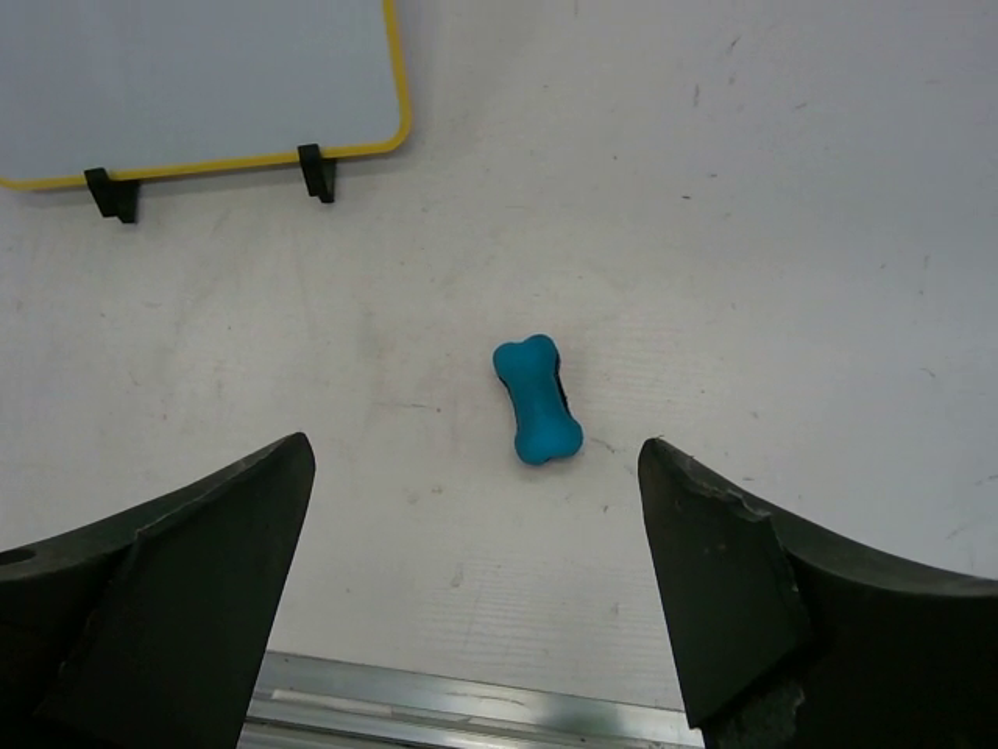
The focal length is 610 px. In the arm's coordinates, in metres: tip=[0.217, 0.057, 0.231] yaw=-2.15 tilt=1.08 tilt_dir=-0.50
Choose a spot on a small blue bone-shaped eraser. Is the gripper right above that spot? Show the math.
Small blue bone-shaped eraser: pixel (549, 433)
Going straight down, the gripper lands at: (541, 479)
Offset right in the picture ≈ 0.006 m
Offset up in the picture ≈ 0.025 m
Picture right, in the arm's axes = (cos(yaw), sin(yaw)) = (cos(-2.15), sin(-2.15)) = (-0.547, -0.837)
Picture up, in the arm's axes = (-sin(yaw), cos(yaw)) = (0.837, -0.547)
Move = offset right × picture right + offset up × picture up = 0.006 × (-0.547, -0.837) + 0.025 × (0.837, -0.547) = (0.018, -0.019) m
Goal = tip + move = (0.217, 0.057) + (0.018, -0.019) = (0.235, 0.038) m
Distance to move = √(0.018² + (-0.019)²) = 0.026 m
Lined up (within 0.02 m)? 0.026 ≥ 0.02, so no
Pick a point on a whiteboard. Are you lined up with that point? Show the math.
Whiteboard: pixel (141, 89)
Going straight down, the gripper lands at: (541, 479)
Offset right in the picture ≈ -0.245 m
Offset up in the picture ≈ 0.238 m
Picture right, in the arm's axes = (cos(yaw), sin(yaw)) = (cos(-2.15), sin(-2.15)) = (-0.547, -0.837)
Picture up, in the arm's axes = (-sin(yaw), cos(yaw)) = (0.837, -0.547)
Move = offset right × picture right + offset up × picture up = -0.245 × (-0.547, -0.837) + 0.238 × (0.837, -0.547) = (0.333, 0.075) m
Goal = tip + move = (0.217, 0.057) + (0.333, 0.075) = (0.550, 0.132) m
Distance to move = √(0.333² + 0.075²) = 0.341 m
Lined up (within 0.02 m)? 0.341 ≥ 0.02, so no
